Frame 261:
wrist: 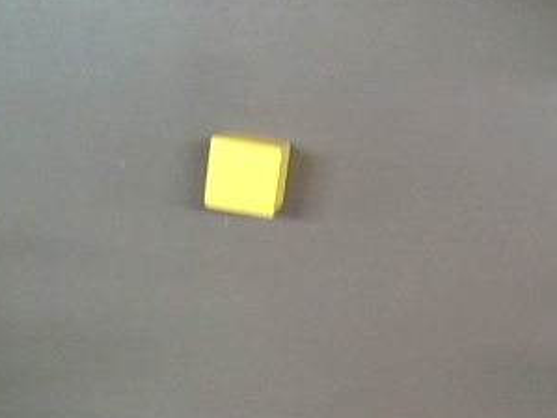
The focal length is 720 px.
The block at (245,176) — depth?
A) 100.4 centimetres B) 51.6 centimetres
B
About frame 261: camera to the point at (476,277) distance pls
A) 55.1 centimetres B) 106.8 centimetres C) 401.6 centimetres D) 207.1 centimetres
A
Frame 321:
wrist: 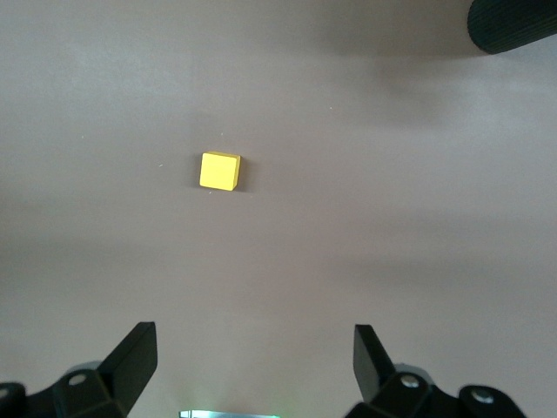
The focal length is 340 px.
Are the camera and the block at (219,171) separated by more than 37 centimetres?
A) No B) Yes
B
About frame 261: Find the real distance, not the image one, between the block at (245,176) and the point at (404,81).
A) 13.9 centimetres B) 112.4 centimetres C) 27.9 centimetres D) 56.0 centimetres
A
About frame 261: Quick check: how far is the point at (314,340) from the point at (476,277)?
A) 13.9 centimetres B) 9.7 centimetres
A
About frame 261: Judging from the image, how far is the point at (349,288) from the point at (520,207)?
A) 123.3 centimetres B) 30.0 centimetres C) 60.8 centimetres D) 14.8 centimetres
D
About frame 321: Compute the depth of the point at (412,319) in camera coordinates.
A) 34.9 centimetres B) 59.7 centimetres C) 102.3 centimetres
B
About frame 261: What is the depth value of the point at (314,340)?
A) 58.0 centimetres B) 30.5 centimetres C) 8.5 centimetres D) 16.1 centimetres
A
